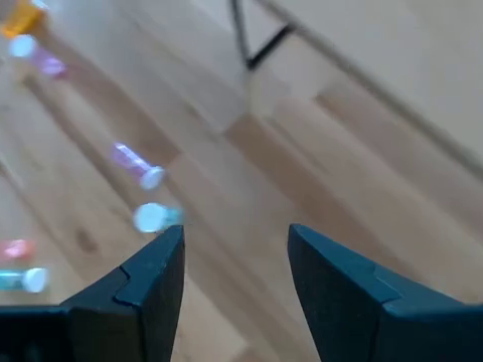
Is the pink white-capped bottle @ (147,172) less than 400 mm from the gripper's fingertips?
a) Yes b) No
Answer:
a
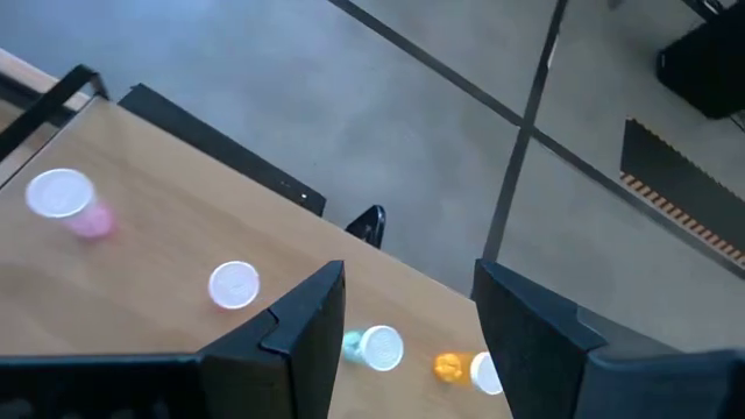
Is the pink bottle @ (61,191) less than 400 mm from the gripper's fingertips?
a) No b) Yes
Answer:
b
